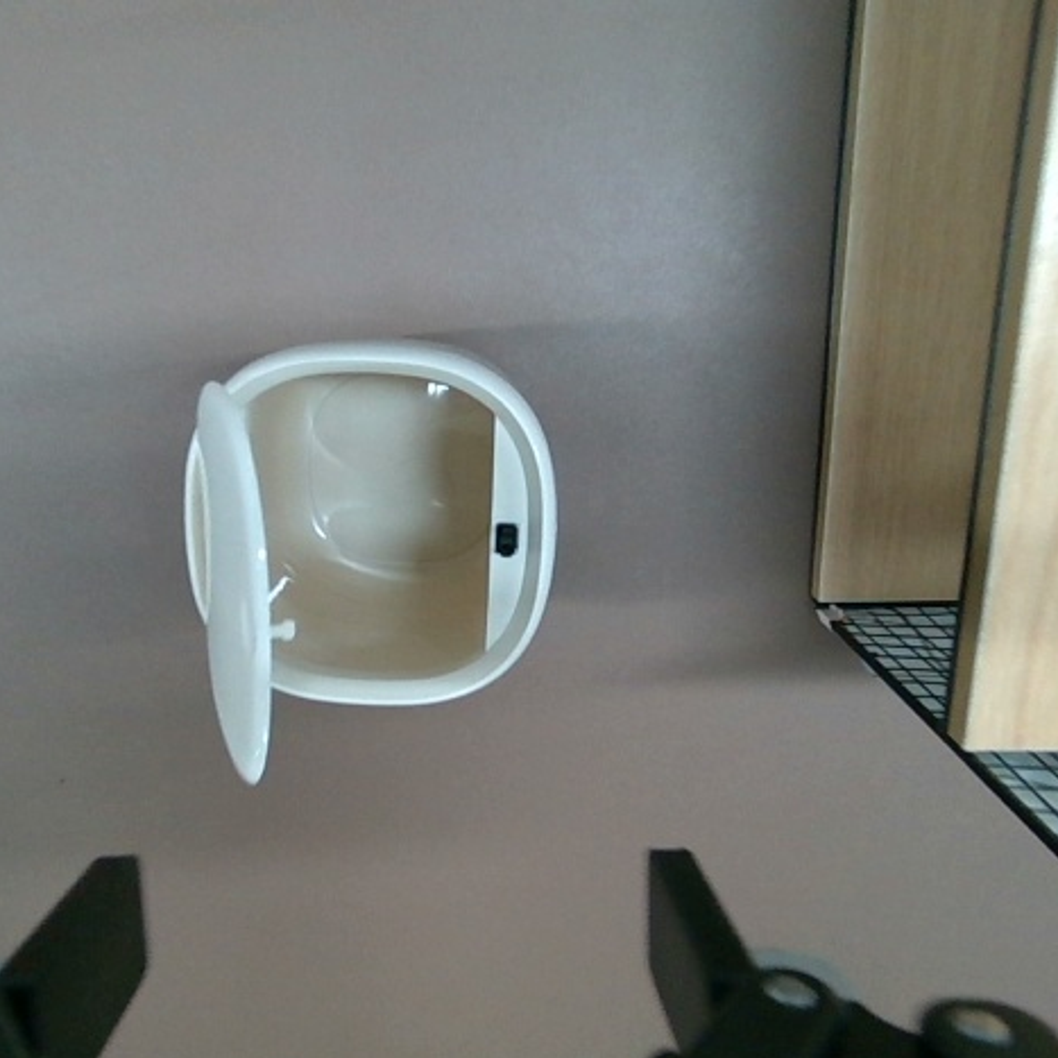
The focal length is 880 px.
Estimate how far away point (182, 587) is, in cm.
46.4
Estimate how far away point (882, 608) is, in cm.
43.3
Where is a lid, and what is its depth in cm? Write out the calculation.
Pixel: (239, 635)
Opposite edges: (227, 394), (241, 775)
Size in pixels = √((241 - 227)² + (775 - 394)²) = 381 px
True size ≈ 11.8 cm
Distance from the camera = focal length · true size / size in pixels = 880 · 11.8 / 381 = 27.3 cm
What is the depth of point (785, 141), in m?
0.390
